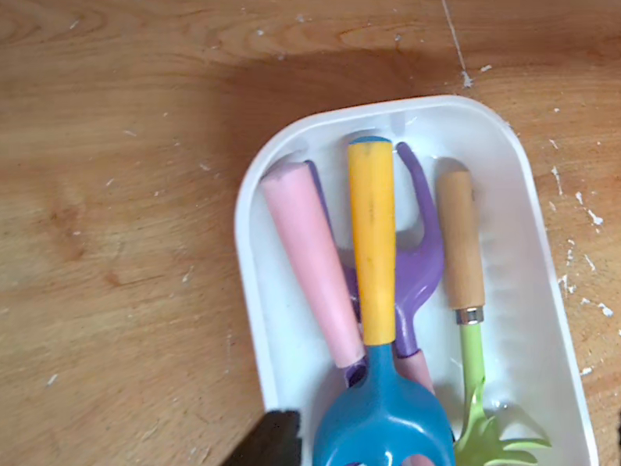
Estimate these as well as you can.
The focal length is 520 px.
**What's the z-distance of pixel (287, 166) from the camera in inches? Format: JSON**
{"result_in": 11.0}

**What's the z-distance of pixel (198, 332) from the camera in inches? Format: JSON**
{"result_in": 12.1}

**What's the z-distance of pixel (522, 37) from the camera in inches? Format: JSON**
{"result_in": 14.4}

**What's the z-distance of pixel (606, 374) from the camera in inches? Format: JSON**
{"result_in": 14.5}

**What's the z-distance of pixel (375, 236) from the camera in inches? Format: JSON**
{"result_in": 11.2}

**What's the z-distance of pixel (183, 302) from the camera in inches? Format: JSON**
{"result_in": 12.1}

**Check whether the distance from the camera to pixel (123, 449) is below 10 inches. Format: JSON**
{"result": false}

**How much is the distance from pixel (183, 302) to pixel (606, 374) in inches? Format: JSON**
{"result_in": 11.5}

